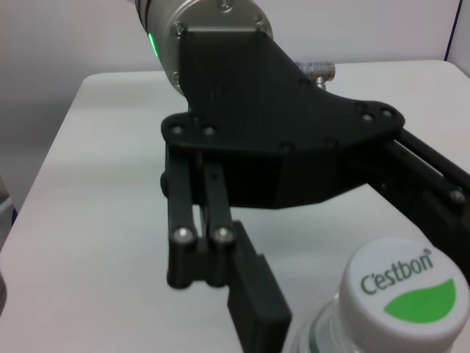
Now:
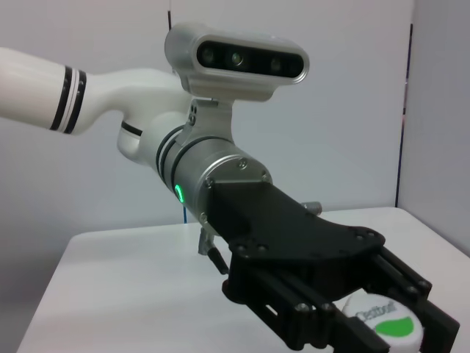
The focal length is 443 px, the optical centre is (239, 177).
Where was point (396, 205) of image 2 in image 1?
[445, 58]
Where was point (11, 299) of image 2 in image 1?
[31, 137]
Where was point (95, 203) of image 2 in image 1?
[106, 41]
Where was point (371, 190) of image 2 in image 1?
[420, 39]
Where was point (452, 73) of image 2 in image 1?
out of view
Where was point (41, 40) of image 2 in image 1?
out of view
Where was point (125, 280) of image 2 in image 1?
[138, 128]
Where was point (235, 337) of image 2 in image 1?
hidden
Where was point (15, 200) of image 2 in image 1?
[20, 34]
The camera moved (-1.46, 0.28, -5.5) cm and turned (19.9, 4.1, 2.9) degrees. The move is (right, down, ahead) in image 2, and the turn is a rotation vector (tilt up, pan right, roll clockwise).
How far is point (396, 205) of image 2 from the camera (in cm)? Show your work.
Same point in image 1: (445, 58)
Lens distortion: small
With the camera's turn undone = (445, 58) rotated by (-19.9, -4.1, -2.9) degrees = (399, 207)
Shift in x = 399 − 396 = 3 px, too small to triangulate
Estimated depth ≈ 84.1 cm
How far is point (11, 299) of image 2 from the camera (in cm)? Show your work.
Same point in image 1: (31, 137)
Lens distortion: small
With the camera's turn undone = (31, 137) rotated by (-19.9, -4.1, -2.9) degrees = (-15, 308)
Shift in x = -15 − 11 = -26 px
Pixels from centre = -15 − 239 = -254 px
Depth = (focal length × move right − pixels from centre × move ahead) ÷ shift = (443 × (-1.46) − (-254) × (-5.5)) ÷ (-26) = (-646.78 − 1397) ÷ (-26) = -2043.78 ÷ (-26) = 78.6 cm
